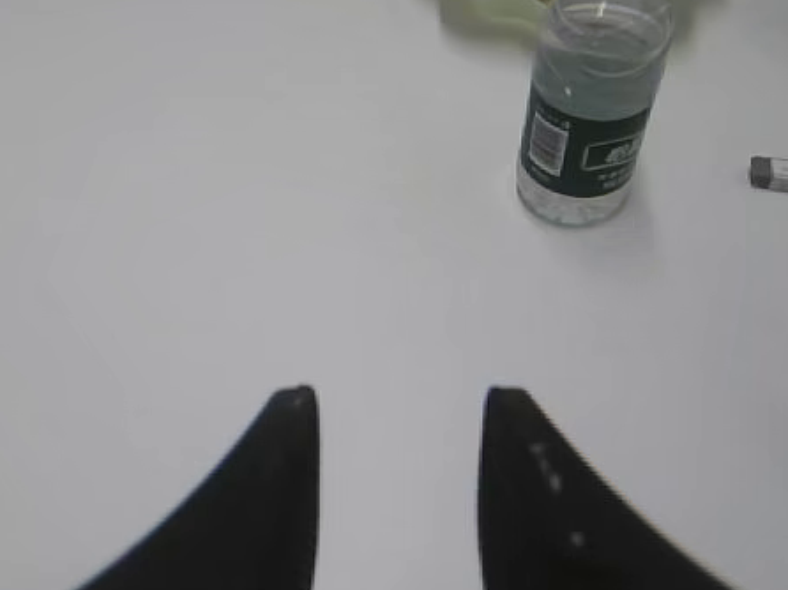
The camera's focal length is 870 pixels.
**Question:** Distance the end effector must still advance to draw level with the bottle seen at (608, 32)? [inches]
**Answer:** 11

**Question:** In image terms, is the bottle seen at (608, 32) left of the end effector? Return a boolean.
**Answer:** false

